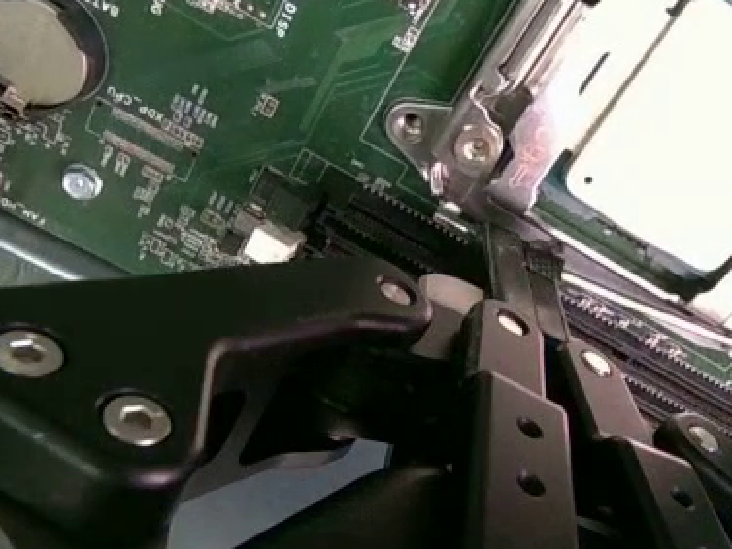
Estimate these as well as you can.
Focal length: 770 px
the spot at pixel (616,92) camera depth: 133 millimeters.
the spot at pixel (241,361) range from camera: 90 millimeters.
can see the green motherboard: Y.
